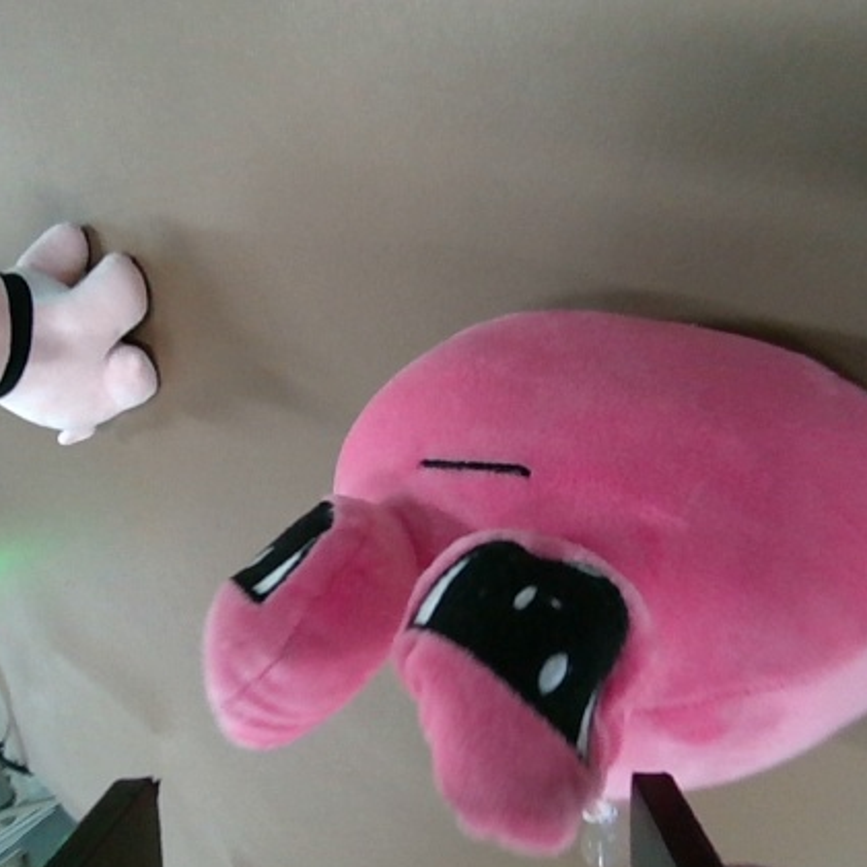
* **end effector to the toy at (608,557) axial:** 1 inch.
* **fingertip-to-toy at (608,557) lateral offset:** Right: 2 inches.
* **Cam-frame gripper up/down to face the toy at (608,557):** Up.
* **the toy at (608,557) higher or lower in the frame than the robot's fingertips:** Higher.
